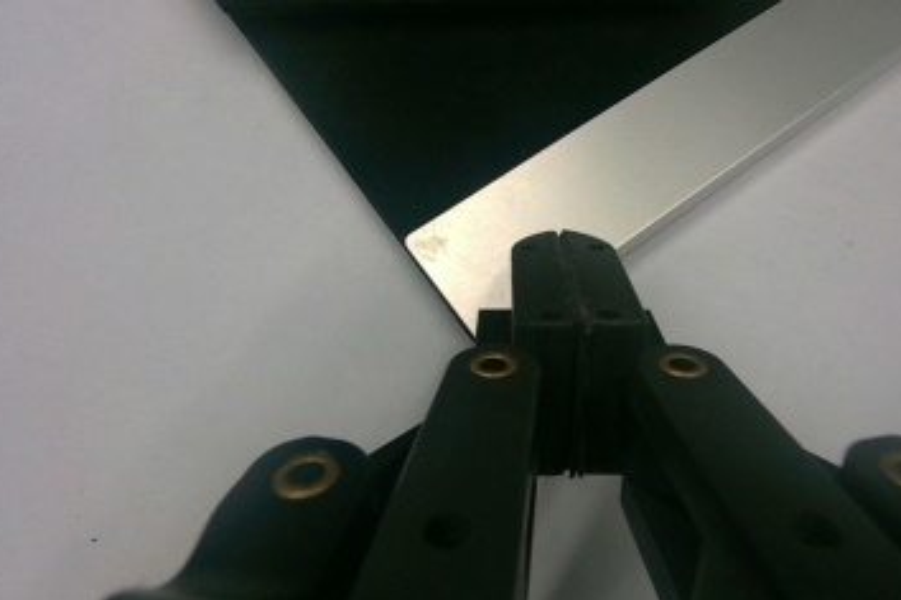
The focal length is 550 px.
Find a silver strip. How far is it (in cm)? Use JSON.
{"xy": [693, 141], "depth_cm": 12.8}
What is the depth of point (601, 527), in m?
0.09
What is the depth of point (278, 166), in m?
0.13
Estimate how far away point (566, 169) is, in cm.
11.8
